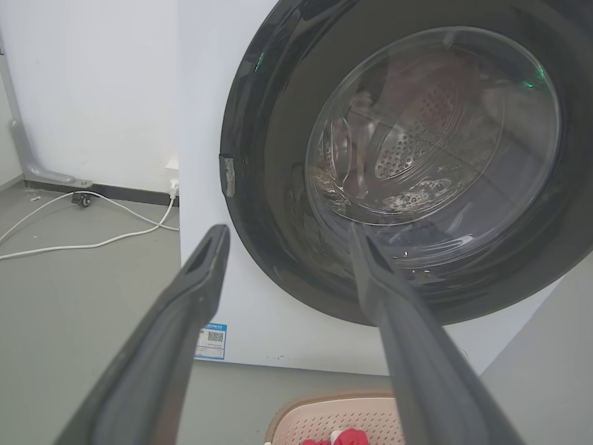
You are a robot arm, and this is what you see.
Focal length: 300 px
From this vantage point, how far off is pixel (8, 27)? Use inches. Roughly is fine. -> Roughly 31 inches from the viewpoint.
Pixel (245, 143) or pixel (9, 97): which one is farther away from the camera? -> It's pixel (9, 97).
closest to cam between pixel (504, 352) and pixel (204, 93)? -> Pixel (204, 93) is nearer.
Camera distance of pixel (294, 75)? Use inches. Roughly is fine. -> The camera is 12 inches from pixel (294, 75).
the depth at pixel (11, 253)? Use inches. Roughly is fine. -> I'd estimate 32 inches.
